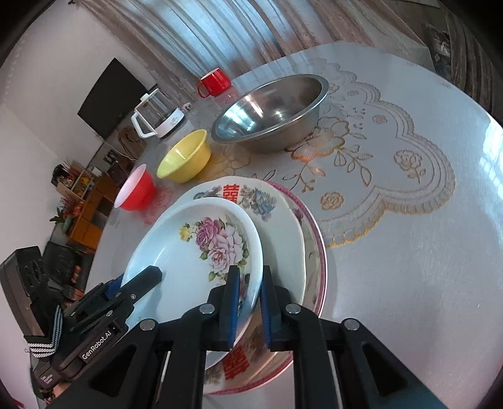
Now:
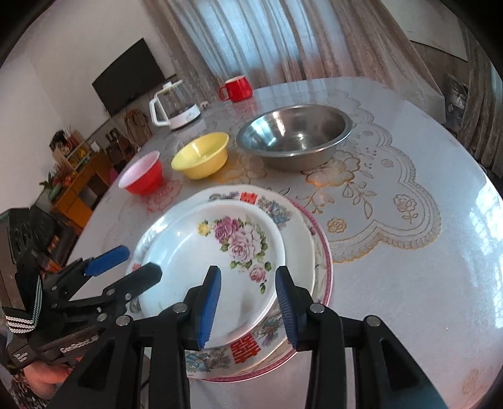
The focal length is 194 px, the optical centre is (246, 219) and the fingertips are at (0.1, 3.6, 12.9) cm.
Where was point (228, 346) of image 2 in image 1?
[220, 361]
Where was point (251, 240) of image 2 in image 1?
[232, 245]
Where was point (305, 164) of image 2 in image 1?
[287, 140]
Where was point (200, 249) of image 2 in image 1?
[183, 257]
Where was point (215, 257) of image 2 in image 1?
[196, 265]
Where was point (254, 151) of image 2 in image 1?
[232, 139]
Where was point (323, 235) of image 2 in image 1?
[311, 217]
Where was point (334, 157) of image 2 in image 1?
[319, 125]
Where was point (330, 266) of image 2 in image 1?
[324, 253]
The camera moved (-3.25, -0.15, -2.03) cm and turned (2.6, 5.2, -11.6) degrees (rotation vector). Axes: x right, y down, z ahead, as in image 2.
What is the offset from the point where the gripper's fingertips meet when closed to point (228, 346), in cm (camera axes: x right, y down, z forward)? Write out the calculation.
Match in image 1: (220, 361)
Lens distortion: too large to triangulate
Depth ≈ 11.4 cm
Right of the camera ≈ -1.3 cm
Down from the camera ≈ 8.9 cm
From the fingertips = (right, down, depth) − fingertips = (-1.3, 8.9, 11.4) − (0.1, 3.6, 12.9) = (-1.4, 5.3, -1.5) cm
Would the fingertips close on that exact spot? no
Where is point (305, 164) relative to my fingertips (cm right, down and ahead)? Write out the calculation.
Match in image 1: (287, 140)
Lens distortion: small
Without the rotation = (287, 140) rotated by (-2.6, -5.2, 11.6) degrees = (282, 159)
Parallax in x = 282 − 305 = -23 px
Pixels from centre = 282 − 246 = 36 px
Depth = (focal length × move right − pixels from centre × move ahead) ÷ parallax = (194 × (-3.25) − 36 × (-2.03)) ÷ (-23) = (-630.5 − (-73.08)) ÷ (-23) = -557.42 ÷ (-23) = 24.2 cm
Right of the camera ≈ 7.7 cm
Down from the camera ≈ -7.2 cm
From the fingertips = (right, down, depth) − fingertips = (7.7, -7.2, 24.2) − (0.1, 3.6, 12.9) = (7.6, -10.8, 11.3) cm
Would the fingertips close on that exact spot? no
